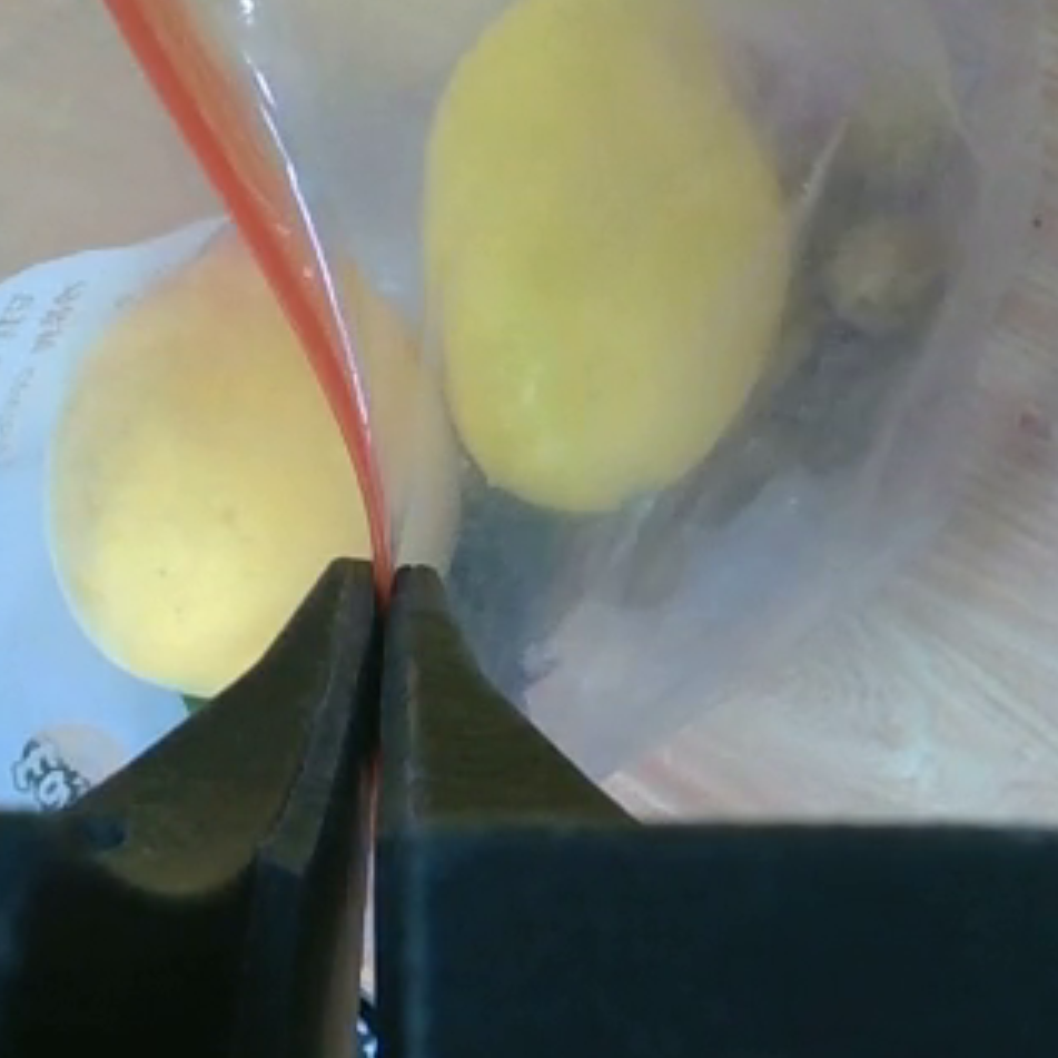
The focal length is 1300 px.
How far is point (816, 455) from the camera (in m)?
0.328
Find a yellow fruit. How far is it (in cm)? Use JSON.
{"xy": [609, 245], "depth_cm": 22.8}
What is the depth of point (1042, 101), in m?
0.307
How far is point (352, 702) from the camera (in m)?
0.105
